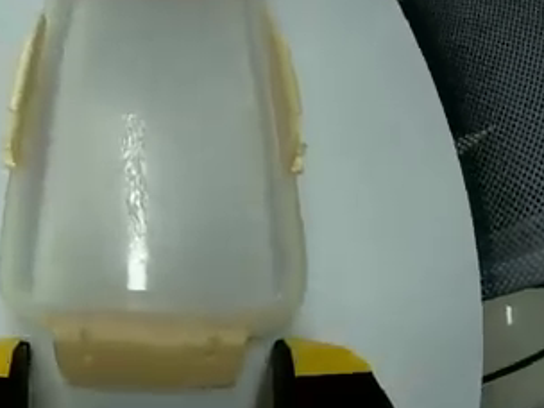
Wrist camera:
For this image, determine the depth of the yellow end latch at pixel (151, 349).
~11.0 centimeters
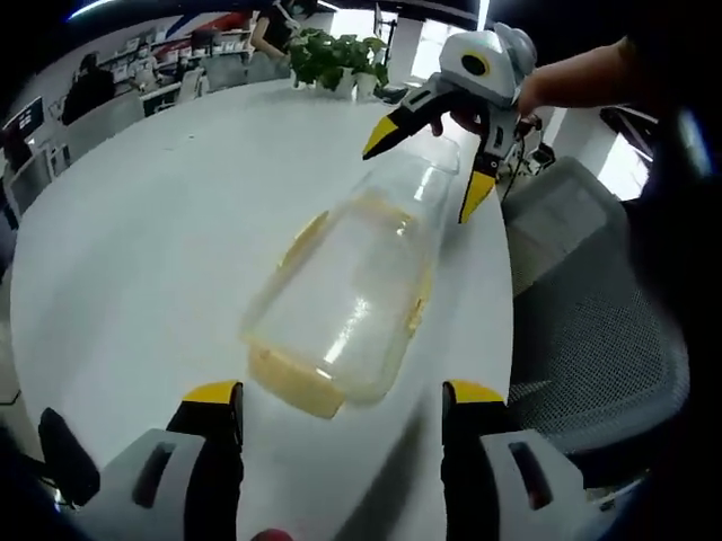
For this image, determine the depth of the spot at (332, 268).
~19.4 centimeters
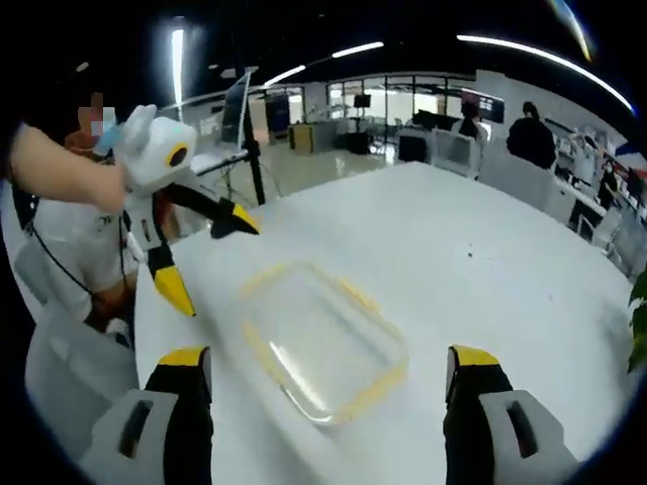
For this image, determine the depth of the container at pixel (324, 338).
~24.9 centimeters
